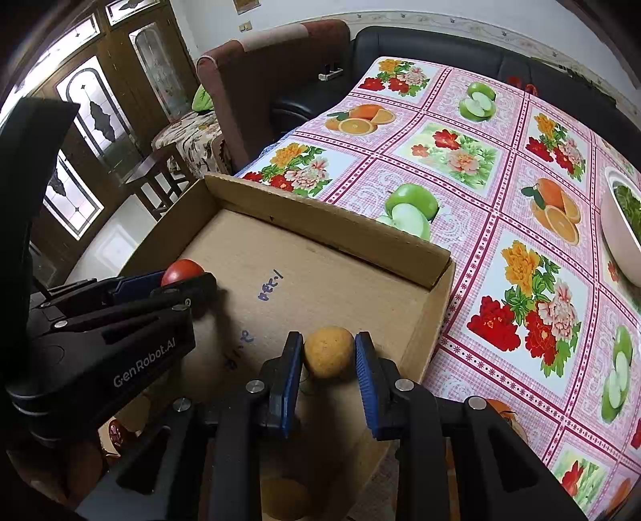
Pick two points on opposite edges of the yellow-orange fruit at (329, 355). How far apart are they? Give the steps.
Actual size ~ 2.6 cm
Edge pixels: (329, 326), (329, 379)
Size in pixels = 379 - 326 = 53 px
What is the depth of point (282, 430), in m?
0.063
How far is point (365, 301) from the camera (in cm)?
14.9
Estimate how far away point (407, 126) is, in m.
0.241
